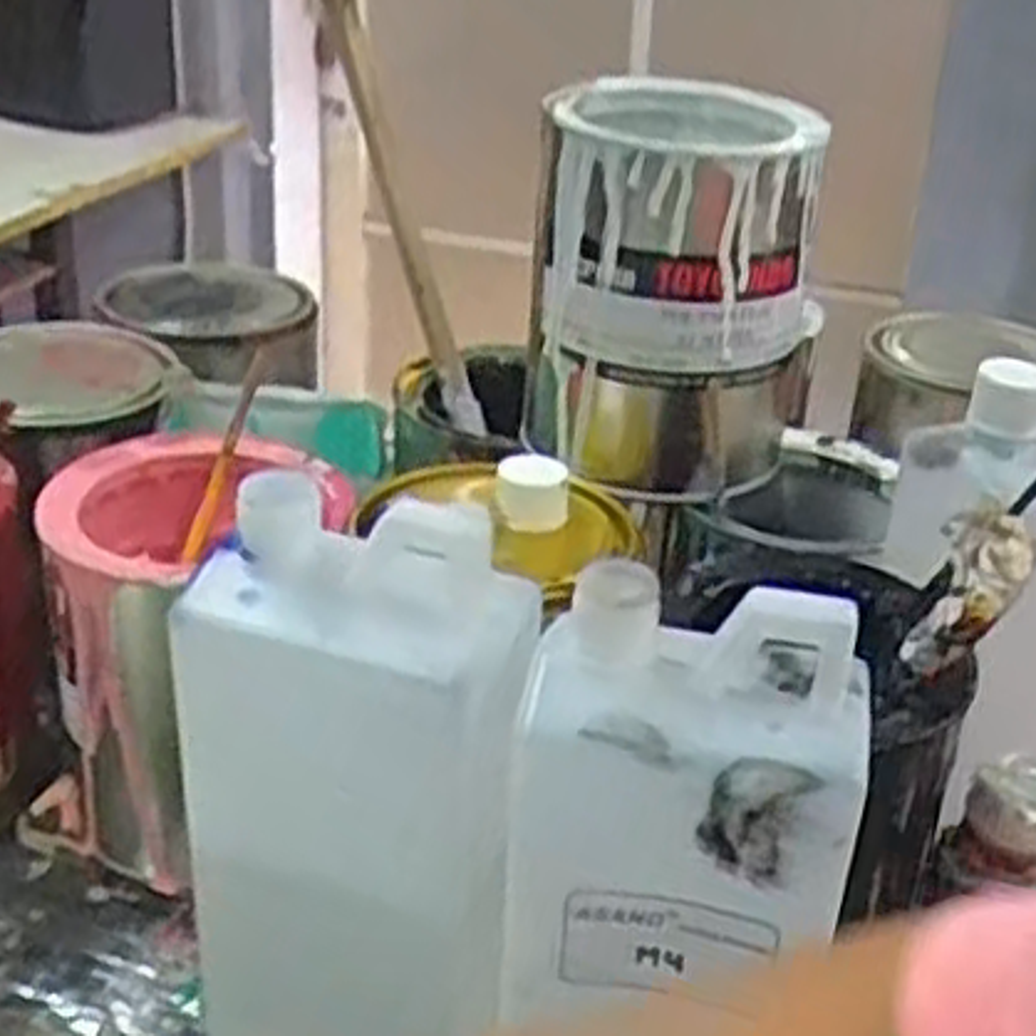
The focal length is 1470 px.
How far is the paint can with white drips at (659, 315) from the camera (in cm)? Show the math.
Opposite edges: (675, 79), (675, 497)
Physical span: about 16.8 cm
Span in pixels = 497 - 79 = 418 px
Depth = focal length * physical span / span in pixels = 1470 * 16.8 / 418 = 59.1 cm
